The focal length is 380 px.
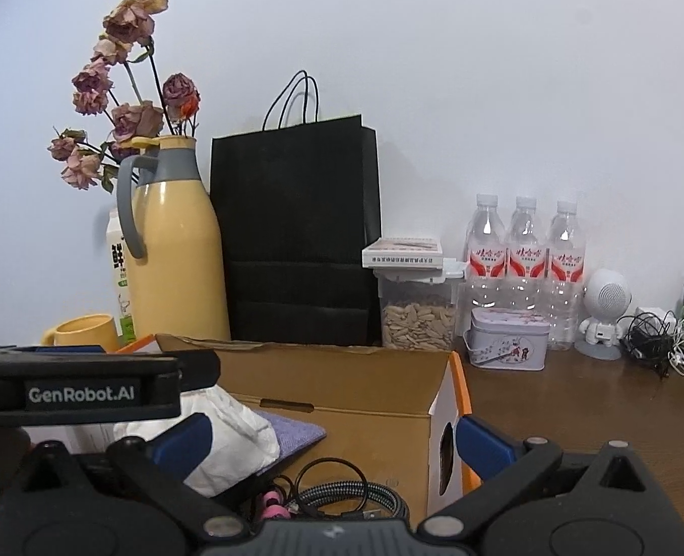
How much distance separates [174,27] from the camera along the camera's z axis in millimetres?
626

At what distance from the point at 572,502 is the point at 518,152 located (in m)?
0.572

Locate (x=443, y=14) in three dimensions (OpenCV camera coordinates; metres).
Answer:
(0.168, -0.451, 0.500)

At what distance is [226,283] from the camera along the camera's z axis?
1.855 feet

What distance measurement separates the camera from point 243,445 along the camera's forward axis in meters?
0.231

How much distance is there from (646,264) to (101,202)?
113.3 cm

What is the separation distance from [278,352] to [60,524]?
32.3 centimetres

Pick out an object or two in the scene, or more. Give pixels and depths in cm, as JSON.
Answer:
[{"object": "brown table", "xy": [587, 418], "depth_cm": 31.0}]

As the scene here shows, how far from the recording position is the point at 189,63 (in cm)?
63.3

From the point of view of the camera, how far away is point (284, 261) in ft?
1.750

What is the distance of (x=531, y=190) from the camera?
523mm

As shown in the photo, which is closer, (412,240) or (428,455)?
(428,455)

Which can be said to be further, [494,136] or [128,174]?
[494,136]

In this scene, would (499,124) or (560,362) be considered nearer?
(560,362)

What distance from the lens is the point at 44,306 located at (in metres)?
0.901

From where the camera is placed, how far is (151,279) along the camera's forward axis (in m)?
0.423

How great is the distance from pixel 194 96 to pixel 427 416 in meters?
0.469

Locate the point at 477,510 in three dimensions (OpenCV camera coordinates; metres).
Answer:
(0.026, 0.042, 0.056)
